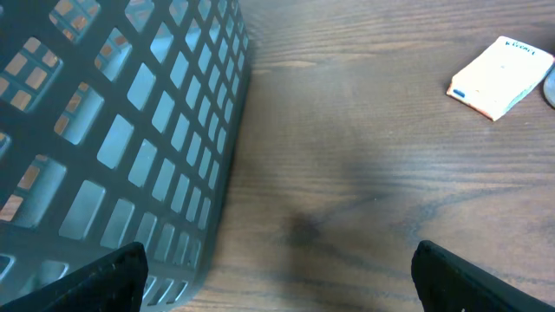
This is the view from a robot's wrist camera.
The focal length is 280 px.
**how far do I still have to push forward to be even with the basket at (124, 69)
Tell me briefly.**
About 0.068 m.

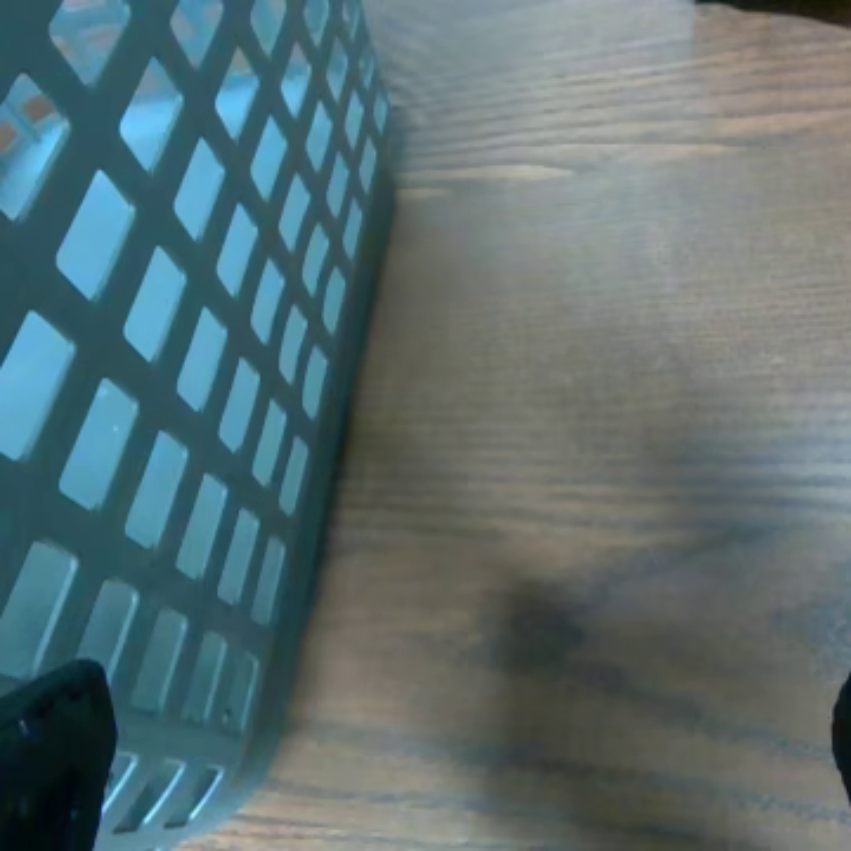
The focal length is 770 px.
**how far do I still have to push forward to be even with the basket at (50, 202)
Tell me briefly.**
About 0.070 m.

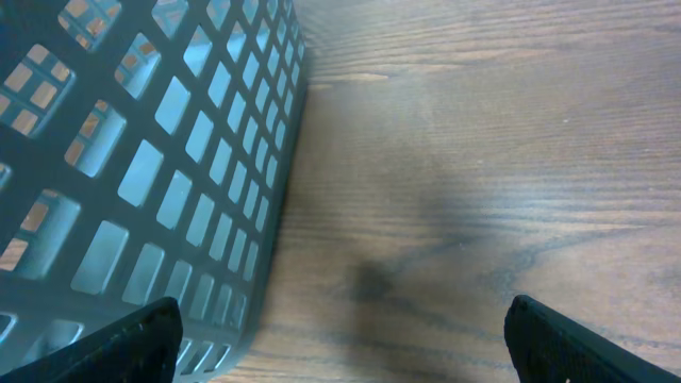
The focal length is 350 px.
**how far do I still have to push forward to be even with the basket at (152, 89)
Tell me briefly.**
About 0.070 m.

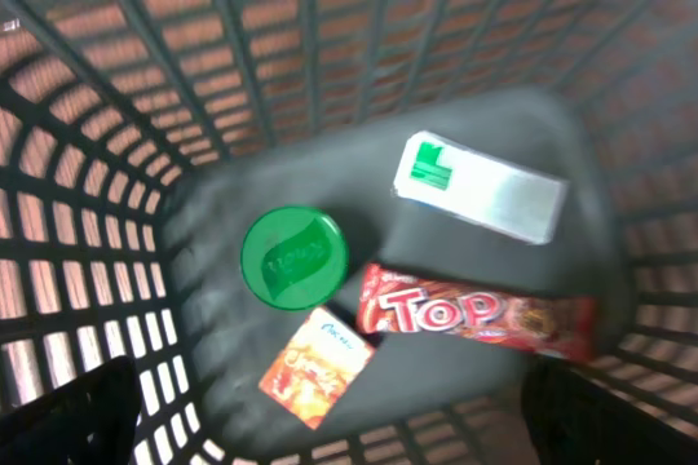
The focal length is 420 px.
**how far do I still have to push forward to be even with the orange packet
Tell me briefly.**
About 0.160 m.

